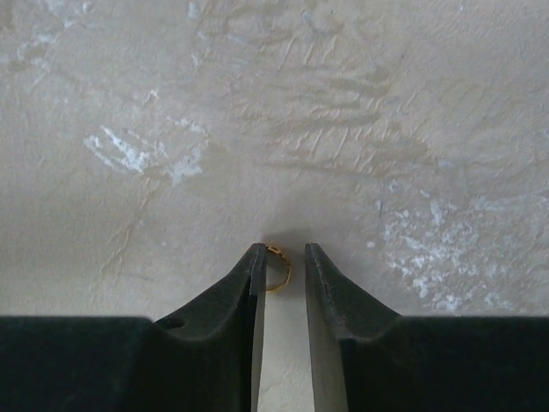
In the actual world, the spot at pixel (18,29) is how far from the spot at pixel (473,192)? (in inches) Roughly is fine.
I'd say 7 inches.
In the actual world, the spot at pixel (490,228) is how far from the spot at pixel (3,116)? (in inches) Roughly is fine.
I'd say 8 inches.
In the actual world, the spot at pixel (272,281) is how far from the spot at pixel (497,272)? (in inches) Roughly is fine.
I'd say 4 inches.
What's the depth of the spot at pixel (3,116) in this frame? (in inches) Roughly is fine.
It's roughly 6 inches from the lens.
